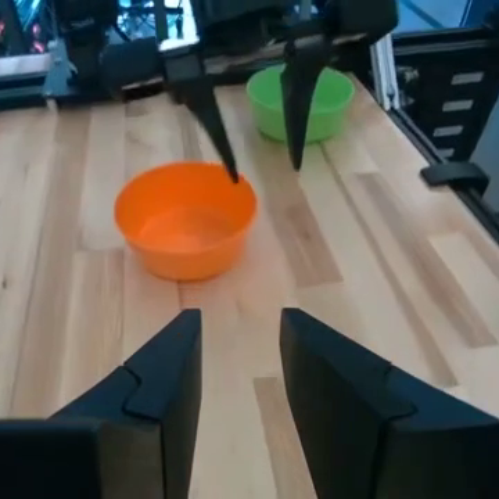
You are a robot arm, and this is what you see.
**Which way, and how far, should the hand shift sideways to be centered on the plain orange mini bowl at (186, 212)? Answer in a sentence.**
The left-right offset of the plain orange mini bowl at (186, 212) with respect to the end effector is 0.027 m to the left.

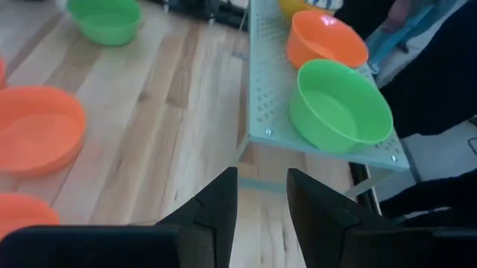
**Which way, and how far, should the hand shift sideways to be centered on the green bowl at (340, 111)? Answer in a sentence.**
The left-right offset of the green bowl at (340, 111) with respect to the end effector is 0.122 m to the right.

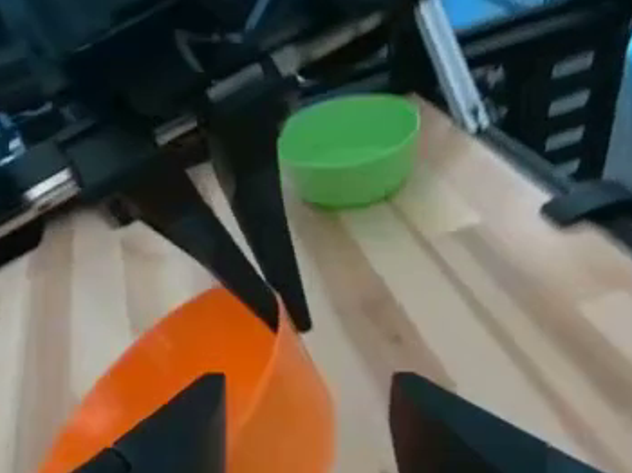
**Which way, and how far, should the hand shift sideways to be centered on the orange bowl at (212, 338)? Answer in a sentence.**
The left-right offset of the orange bowl at (212, 338) with respect to the end effector is 0.028 m to the left.

